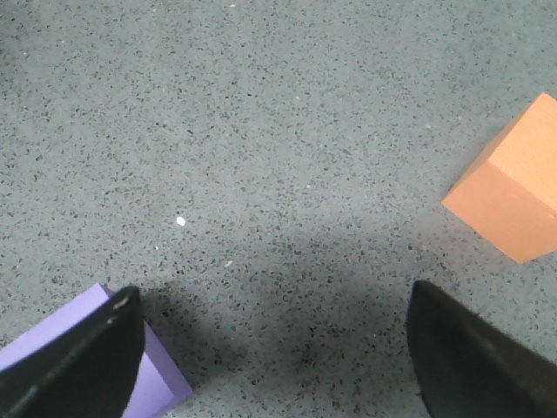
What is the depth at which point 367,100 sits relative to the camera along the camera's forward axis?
304mm

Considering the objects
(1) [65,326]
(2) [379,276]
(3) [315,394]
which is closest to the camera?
(1) [65,326]

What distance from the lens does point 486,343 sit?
0.084 m

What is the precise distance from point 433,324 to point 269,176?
0.617 ft

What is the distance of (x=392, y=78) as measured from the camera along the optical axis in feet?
1.027

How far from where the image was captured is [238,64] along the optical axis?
12.18 inches

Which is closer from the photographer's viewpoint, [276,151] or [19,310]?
[19,310]

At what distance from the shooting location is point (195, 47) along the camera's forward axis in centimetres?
31.3

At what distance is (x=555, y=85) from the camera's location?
0.319 m

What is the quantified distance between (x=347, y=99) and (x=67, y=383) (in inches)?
10.44

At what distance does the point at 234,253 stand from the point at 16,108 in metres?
0.176

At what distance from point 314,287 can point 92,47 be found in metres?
0.228

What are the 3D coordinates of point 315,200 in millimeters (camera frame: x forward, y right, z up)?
(274, 25, -1)

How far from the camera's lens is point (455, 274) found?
26.1 centimetres

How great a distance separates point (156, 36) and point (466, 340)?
0.980 feet

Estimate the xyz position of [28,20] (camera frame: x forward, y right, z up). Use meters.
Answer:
(0.313, -0.179, 0.129)

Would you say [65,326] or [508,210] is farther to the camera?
[508,210]

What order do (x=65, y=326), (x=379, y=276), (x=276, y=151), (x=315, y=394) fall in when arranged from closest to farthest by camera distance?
1. (x=65, y=326)
2. (x=315, y=394)
3. (x=379, y=276)
4. (x=276, y=151)

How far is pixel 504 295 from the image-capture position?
0.258 meters

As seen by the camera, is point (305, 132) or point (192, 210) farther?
point (305, 132)

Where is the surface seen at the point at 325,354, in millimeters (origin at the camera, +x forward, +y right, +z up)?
(240, 28, -87)

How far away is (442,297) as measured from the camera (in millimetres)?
104
